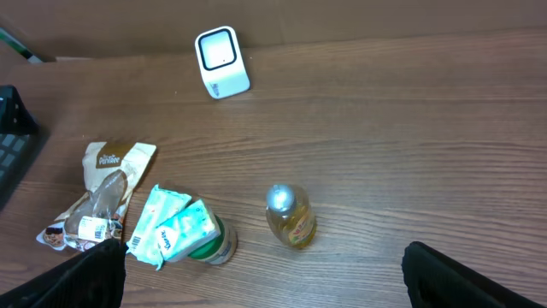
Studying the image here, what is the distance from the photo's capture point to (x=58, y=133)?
67.0 centimetres

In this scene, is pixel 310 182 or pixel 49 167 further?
pixel 49 167

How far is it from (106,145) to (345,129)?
481 millimetres

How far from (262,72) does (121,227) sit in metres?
0.418

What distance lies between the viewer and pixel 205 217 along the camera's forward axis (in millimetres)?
359

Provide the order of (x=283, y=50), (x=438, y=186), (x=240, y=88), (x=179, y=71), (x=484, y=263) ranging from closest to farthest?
1. (x=484, y=263)
2. (x=438, y=186)
3. (x=240, y=88)
4. (x=283, y=50)
5. (x=179, y=71)

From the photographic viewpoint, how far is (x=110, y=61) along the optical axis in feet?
2.526

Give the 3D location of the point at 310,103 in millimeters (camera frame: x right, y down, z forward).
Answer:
(78, -95, 545)

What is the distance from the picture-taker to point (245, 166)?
0.509 meters

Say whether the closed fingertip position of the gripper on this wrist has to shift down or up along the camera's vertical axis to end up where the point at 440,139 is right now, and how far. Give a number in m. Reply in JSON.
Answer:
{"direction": "up", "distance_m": 0.057}

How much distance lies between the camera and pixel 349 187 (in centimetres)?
44.8

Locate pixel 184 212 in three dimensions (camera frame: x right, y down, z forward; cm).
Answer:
(-11.5, 8.0, 36.7)

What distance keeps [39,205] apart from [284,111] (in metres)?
0.545

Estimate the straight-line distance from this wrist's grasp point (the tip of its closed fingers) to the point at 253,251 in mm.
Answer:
360

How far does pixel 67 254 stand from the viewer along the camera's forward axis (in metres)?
0.504

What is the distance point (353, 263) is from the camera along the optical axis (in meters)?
0.394

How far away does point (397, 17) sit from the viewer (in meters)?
0.537

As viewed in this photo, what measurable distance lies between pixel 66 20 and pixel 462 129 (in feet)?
3.105

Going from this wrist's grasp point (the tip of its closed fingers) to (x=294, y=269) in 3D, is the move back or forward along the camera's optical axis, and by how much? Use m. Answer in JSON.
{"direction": "forward", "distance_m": 0.313}

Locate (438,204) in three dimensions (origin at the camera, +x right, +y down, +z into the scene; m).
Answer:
(0.248, 0.077, 0.406)

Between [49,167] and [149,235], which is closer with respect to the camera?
[149,235]

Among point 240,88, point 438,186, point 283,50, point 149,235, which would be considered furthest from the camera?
point 283,50

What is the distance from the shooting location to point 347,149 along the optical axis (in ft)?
1.580

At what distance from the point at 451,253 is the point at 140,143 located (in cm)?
59.1

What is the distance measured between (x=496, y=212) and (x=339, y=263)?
9.04 inches

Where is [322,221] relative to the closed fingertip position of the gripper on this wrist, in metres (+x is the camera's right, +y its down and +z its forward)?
(0.081, 0.072, 0.337)

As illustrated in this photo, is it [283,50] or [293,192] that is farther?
[283,50]
